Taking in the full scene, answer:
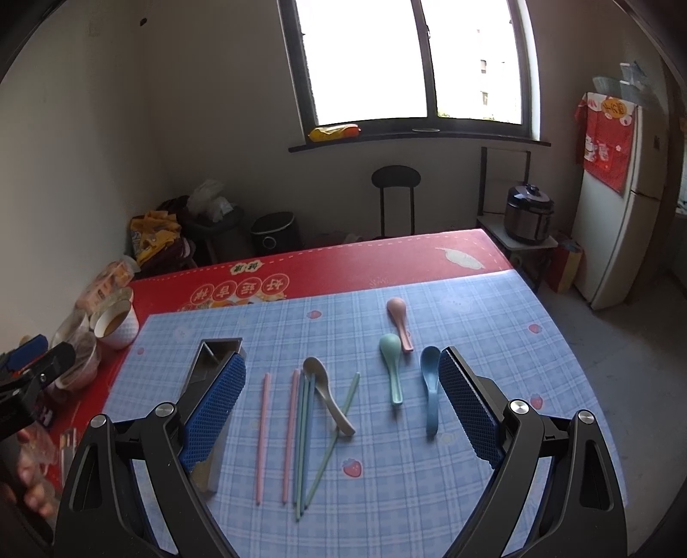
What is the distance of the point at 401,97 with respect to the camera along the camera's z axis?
1.144 m

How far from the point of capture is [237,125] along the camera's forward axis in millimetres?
1096

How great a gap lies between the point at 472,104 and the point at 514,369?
1.508m

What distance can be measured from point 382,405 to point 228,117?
1.395 m

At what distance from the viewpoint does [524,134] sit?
45.87 inches

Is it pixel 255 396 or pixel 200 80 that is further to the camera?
pixel 200 80

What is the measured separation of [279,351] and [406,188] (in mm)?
1121

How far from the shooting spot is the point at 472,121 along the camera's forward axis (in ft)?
3.835

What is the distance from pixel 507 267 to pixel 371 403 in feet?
1.510

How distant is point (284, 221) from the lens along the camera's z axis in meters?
1.273

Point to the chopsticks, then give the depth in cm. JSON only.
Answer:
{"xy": [298, 434], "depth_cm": 33.8}

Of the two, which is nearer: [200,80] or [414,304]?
[414,304]

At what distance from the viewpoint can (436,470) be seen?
265mm

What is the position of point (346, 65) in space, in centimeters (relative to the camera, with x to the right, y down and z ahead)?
(4.0, -114.7, 103.7)

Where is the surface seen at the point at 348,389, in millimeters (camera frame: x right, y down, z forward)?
(14, 162, 389)

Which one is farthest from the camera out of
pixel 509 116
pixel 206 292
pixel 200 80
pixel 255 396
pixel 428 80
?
pixel 509 116

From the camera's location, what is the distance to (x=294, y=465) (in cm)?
30.0

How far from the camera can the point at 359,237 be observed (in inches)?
55.48
